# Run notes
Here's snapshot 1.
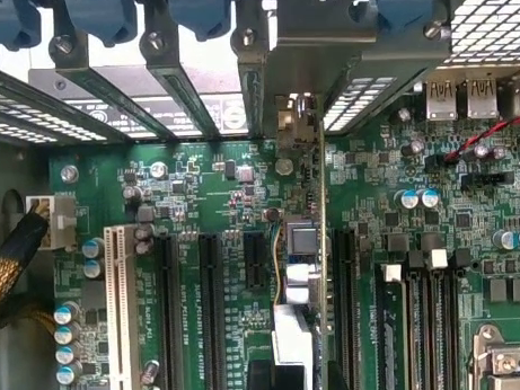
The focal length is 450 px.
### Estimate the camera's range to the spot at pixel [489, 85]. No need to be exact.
19 cm

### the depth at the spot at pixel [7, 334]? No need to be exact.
18 cm

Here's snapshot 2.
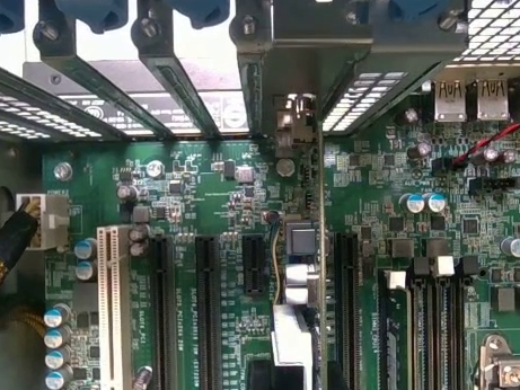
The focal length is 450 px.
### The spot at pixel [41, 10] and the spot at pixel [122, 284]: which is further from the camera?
the spot at pixel [122, 284]

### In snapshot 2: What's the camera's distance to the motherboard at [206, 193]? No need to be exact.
20 cm

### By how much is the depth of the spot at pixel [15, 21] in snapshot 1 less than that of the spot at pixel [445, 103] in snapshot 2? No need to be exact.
10 cm

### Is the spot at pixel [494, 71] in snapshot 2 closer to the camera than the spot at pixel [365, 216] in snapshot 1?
yep

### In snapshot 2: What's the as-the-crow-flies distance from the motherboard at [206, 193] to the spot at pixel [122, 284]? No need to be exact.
5 cm

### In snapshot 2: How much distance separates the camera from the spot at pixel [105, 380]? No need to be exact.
19 cm

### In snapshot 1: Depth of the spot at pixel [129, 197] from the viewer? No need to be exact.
20 cm

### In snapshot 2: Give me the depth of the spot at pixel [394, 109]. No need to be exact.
20 cm

